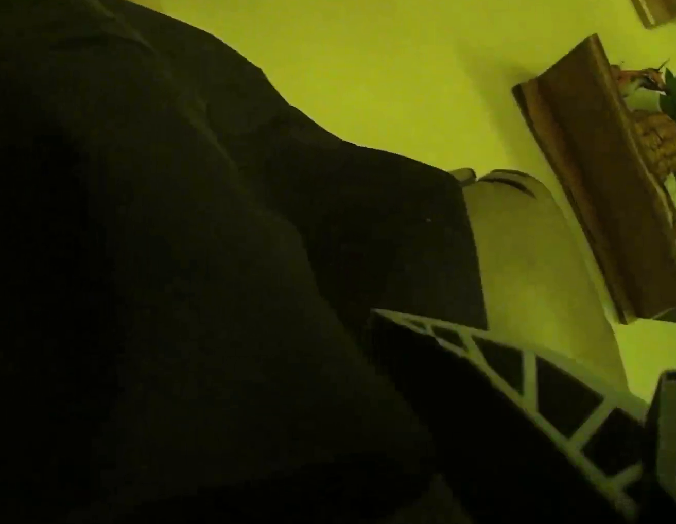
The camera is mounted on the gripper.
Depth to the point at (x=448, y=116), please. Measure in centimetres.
Roughly 123.9 centimetres.
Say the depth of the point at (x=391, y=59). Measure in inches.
Roughly 48.3 inches.
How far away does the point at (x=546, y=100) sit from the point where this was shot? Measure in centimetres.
Roughly 122.3 centimetres.
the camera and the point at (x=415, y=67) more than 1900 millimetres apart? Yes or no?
No.
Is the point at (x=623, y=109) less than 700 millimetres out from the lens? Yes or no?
No.
